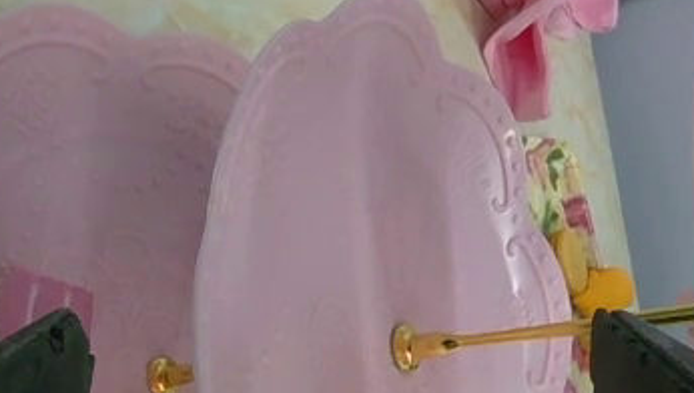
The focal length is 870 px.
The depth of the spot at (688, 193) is 84 cm.
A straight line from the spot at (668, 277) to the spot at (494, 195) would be 59 cm long.
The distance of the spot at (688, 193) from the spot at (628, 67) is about 15 cm.
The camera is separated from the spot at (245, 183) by 19 cm.
